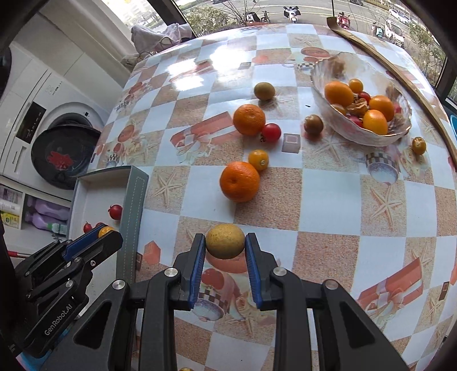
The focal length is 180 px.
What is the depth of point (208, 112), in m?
0.230
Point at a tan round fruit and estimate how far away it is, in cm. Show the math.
Location: (224, 239)
Opposite edges: (206, 241), (244, 241)
Apparent span = 244 - 206 = 38 px
Physical span ~ 2.5 cm
Depth = focal length * physical span / apparent span = 180 * 2.5 / 38 = 11.8 cm
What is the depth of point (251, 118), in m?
0.170
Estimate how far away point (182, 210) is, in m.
0.202
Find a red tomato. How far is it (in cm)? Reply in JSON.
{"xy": [270, 133], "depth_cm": 17.0}
